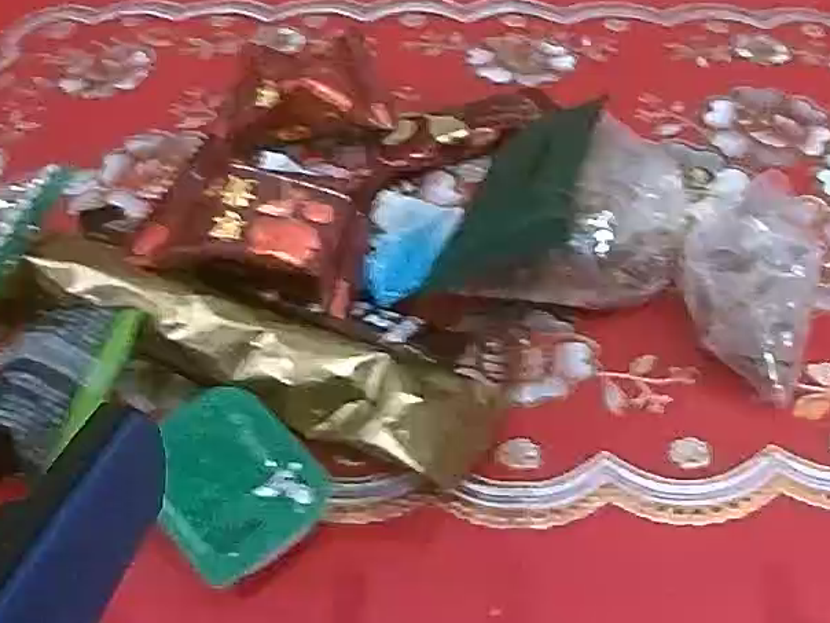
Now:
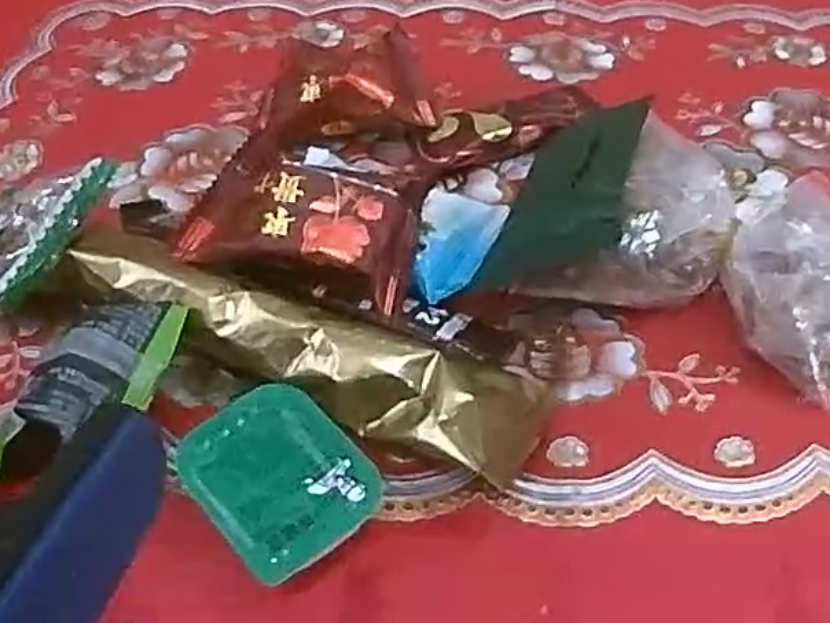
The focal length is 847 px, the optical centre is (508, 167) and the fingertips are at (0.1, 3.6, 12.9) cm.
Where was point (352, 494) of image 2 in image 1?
[300, 497]
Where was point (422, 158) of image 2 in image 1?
[378, 162]
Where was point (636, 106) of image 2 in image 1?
[592, 106]
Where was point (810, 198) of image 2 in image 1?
[768, 197]
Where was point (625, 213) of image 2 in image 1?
[576, 213]
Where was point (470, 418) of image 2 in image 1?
[419, 421]
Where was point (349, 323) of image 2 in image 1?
[300, 327]
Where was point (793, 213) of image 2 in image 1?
[749, 212]
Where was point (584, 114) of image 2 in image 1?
[542, 116]
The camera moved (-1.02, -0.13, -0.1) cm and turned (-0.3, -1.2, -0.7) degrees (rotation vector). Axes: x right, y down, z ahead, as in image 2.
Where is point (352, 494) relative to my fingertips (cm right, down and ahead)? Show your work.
Same point in image 1: (300, 497)
Lens distortion: too large to triangulate
Depth ≈ 20.6 cm
Right of the camera ≈ -4.1 cm
Down from the camera ≈ 8.5 cm
From the fingertips = (right, down, depth) - fingertips = (-4.1, 8.5, 20.6) - (0.1, 3.6, 12.9) = (-4.2, 4.9, 7.7) cm
If I closed now, would that point be between the fingertips? no
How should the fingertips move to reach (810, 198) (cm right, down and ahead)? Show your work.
Same point in image 1: (768, 197)
Lens distortion: too large to triangulate
Depth ≈ 27.1 cm
Right of the camera ≈ 10.1 cm
Down from the camera ≈ 1.1 cm
From the fingertips = (right, down, depth) - fingertips = (10.1, 1.1, 27.1) - (0.1, 3.6, 12.9) = (10.0, -2.5, 14.2) cm
If I closed now, would that point be between the fingertips? no
